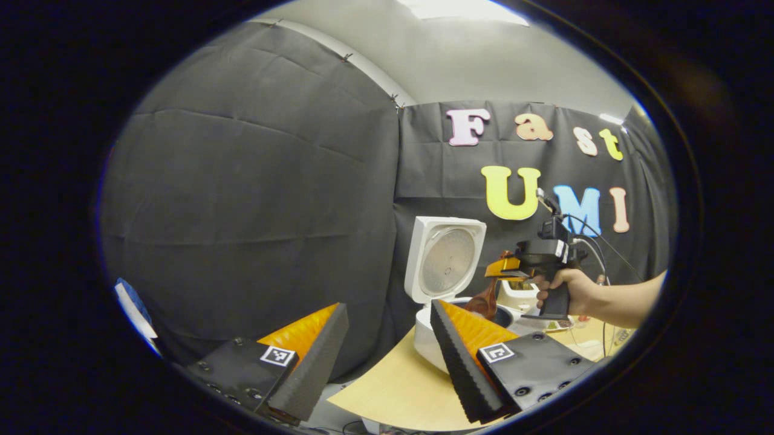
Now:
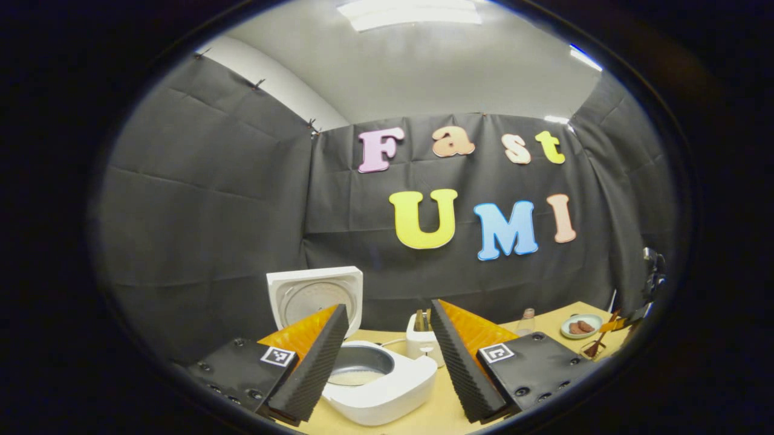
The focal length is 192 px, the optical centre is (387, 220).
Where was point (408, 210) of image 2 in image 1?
[498, 183]
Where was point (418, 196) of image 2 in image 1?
[507, 171]
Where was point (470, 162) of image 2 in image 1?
[549, 148]
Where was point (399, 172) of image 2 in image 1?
[488, 148]
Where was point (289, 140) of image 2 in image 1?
[379, 110]
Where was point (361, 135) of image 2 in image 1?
[449, 112]
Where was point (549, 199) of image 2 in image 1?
[611, 191]
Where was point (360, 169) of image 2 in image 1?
[451, 142]
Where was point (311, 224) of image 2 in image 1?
[402, 189]
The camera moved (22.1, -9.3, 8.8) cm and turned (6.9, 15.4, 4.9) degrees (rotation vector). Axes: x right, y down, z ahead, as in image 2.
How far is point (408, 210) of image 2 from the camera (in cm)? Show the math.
Same point in image 1: (498, 183)
Lens distortion: too large to triangulate
Estimated depth ~ 99.1 cm
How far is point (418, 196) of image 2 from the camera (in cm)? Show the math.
Same point in image 1: (507, 171)
Lens distortion: too large to triangulate
Estimated depth ~ 100.0 cm
